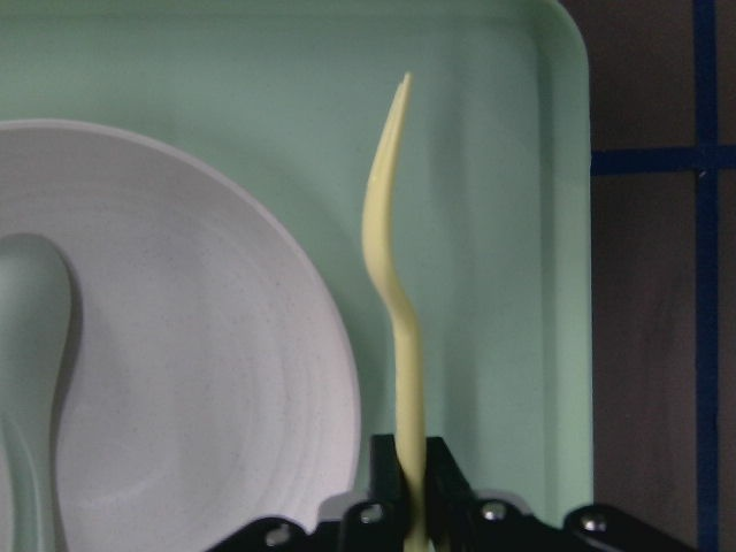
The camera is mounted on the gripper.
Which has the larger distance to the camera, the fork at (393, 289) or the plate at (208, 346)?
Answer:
The plate.
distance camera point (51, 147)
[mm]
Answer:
Approximately 169 millimetres.
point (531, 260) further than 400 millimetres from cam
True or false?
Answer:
False.
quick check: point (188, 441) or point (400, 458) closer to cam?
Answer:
Point (400, 458).
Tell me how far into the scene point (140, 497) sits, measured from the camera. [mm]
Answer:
Approximately 193 millimetres.
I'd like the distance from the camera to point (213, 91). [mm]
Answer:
Approximately 191 millimetres.
